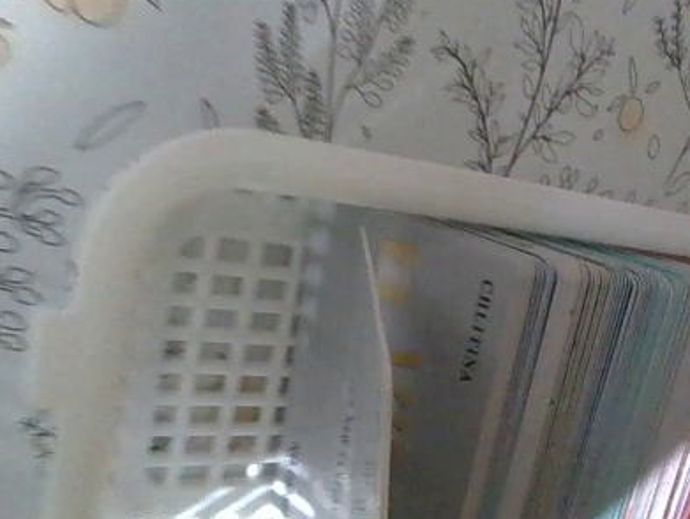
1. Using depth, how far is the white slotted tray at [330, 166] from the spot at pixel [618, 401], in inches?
Approximately 2.6in.
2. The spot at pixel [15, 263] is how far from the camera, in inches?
Approximately 5.0in.
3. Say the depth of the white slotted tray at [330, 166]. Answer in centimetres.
Approximately 10.7cm.
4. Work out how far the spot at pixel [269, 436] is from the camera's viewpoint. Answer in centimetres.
Approximately 15.7cm.
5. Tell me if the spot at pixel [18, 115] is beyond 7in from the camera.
No.
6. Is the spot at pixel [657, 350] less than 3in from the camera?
No.
